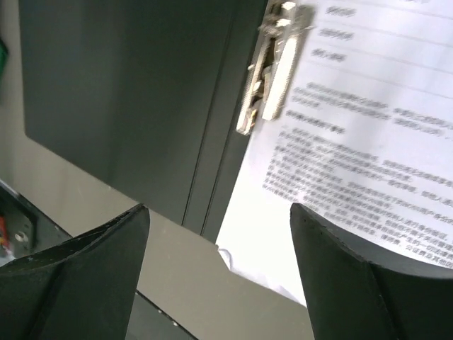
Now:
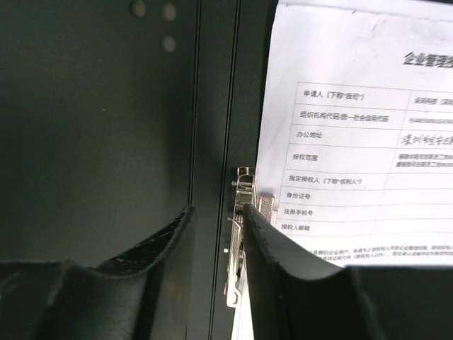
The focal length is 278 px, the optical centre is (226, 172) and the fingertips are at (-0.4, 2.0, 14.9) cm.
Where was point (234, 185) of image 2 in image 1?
out of view
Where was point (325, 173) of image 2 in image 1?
out of view
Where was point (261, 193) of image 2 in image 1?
[301, 7]
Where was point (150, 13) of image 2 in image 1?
out of view
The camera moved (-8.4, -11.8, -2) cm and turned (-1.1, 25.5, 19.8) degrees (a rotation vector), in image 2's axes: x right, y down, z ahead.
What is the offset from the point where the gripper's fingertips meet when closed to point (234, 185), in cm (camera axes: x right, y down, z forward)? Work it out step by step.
Match in image 1: out of view, so can't triangulate
Depth by eye ≈ 17.5 cm
Right of the camera = (x - centre x) · depth / focal length = (234 - 226) · 17.5 / 278 = 0.5 cm
Down from the camera = (y - centre y) · depth / focal length = (185 - 172) · 17.5 / 278 = 0.8 cm
From the fingertips = (right, down, depth) - fingertips = (0.5, 0.8, 17.5) - (-0.4, 2.0, 14.9) = (0.9, -1.2, 2.6) cm
Between the fingers? no
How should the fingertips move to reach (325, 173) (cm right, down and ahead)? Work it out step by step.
Match in image 1: out of view, so can't triangulate
Depth by eye ≈ 17.8 cm
Right of the camera = (x - centre x) · depth / focal length = (325 - 226) · 17.8 / 278 = 6.3 cm
Down from the camera = (y - centre y) · depth / focal length = (173 - 172) · 17.8 / 278 = 0.1 cm
From the fingertips = (right, down, depth) - fingertips = (6.3, 0.1, 17.8) - (-0.4, 2.0, 14.9) = (6.7, -1.9, 2.9) cm
Between the fingers? no
